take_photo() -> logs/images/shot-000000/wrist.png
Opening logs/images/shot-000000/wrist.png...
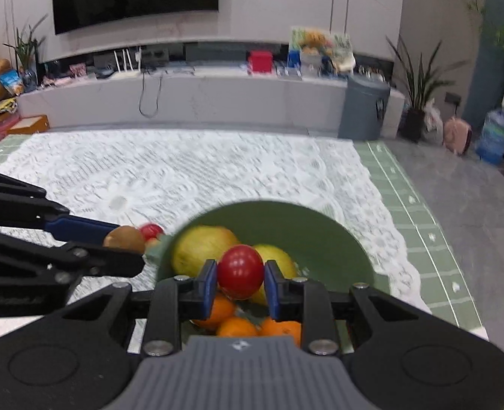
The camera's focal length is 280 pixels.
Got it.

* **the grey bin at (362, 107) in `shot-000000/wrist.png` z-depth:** 1355 mm.
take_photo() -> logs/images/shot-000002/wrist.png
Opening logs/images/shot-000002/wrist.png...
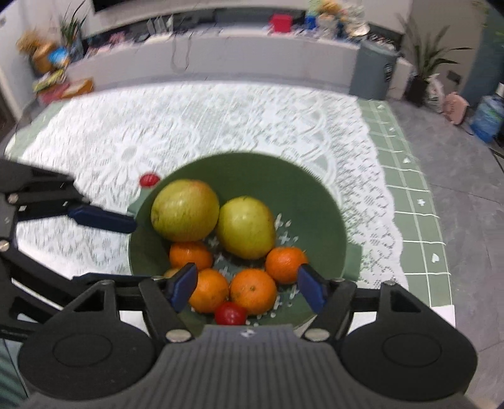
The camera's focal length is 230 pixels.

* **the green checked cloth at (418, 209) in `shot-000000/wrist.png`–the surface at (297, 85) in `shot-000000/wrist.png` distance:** 1264 mm.
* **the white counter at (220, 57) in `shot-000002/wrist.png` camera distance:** 1321 mm.
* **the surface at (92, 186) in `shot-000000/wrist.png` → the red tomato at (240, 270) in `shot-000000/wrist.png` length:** 429 mm.
